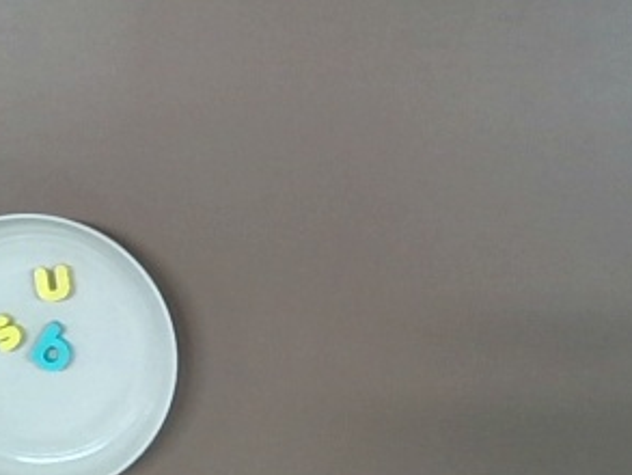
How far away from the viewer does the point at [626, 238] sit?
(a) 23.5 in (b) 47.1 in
a
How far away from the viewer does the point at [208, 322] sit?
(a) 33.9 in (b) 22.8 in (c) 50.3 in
b
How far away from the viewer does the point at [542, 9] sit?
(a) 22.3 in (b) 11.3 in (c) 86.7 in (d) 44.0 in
a
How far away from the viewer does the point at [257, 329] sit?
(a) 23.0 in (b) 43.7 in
a
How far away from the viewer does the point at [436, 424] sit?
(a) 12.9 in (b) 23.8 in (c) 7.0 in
b
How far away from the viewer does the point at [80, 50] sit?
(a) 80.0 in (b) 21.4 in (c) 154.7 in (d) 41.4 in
b
